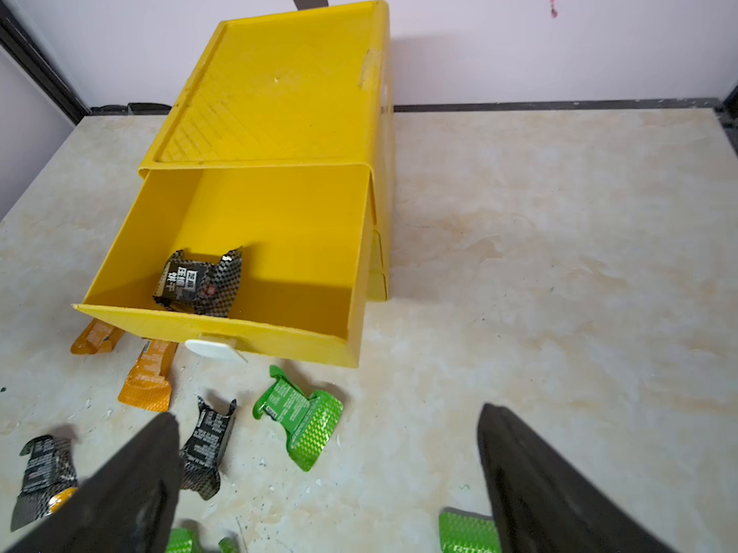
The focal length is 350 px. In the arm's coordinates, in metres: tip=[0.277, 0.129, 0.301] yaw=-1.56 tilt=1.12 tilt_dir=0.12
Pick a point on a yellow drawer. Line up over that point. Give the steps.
Yellow drawer: at (277, 90)
Going straight down, the gripper lands at: (395, 488)
Offset right in the image ~ -0.064 m
Offset up in the image ~ 0.257 m
Image right, in the arm's axes = (cos(yaw), sin(yaw)) = (cos(-1.56), sin(-1.56)) = (0.011, -1.000)
Image up, in the arm's axes = (-sin(yaw), cos(yaw)) = (1.000, 0.011)
Move = offset right * image right + offset up * image up = -0.064 * (0.011, -1.000) + 0.257 * (1.000, 0.011) = (0.256, 0.067) m
New position = tip + move = (0.277, 0.129) + (0.256, 0.067) = (0.533, 0.196) m
Distance to move = sqrt(0.256**2 + 0.067**2) = 0.265 m
Lined up before the move (within 0.02 m)? 0.265 >= 0.02, so no
